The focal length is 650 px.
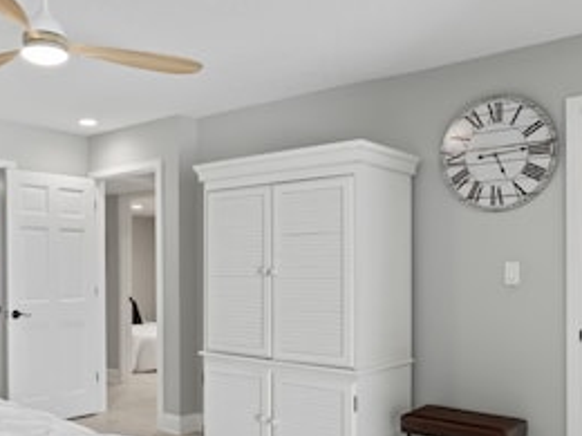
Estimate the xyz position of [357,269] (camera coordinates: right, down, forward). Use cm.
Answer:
(32, 28, 339)

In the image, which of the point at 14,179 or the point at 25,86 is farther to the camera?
the point at 14,179

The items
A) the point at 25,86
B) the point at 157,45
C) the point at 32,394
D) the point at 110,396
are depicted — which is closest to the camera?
the point at 157,45

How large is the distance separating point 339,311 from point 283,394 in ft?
1.98

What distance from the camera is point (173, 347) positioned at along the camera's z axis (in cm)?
471

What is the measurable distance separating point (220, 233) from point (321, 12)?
1.49 m

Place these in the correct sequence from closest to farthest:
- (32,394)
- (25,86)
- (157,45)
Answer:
(157,45)
(25,86)
(32,394)

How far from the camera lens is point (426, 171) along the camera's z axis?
3.88 m

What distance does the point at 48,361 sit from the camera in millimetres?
4821

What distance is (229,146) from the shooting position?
4.78m

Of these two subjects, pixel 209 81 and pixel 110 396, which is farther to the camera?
pixel 110 396

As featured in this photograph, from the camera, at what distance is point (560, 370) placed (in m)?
3.36

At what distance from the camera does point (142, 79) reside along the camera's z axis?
3.94m

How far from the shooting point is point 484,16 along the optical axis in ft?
10.3

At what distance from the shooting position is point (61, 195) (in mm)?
5054

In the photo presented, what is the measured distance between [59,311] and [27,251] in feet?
1.80

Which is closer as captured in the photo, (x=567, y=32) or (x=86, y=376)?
(x=567, y=32)

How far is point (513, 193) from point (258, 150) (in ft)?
5.85

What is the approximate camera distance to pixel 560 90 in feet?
11.4

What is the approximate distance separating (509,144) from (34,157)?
343cm

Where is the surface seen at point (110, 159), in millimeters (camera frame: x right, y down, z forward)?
(-1491, -462, 5219)

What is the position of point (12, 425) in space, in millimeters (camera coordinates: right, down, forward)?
(-980, 730, 2125)

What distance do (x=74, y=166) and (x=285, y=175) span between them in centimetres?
237
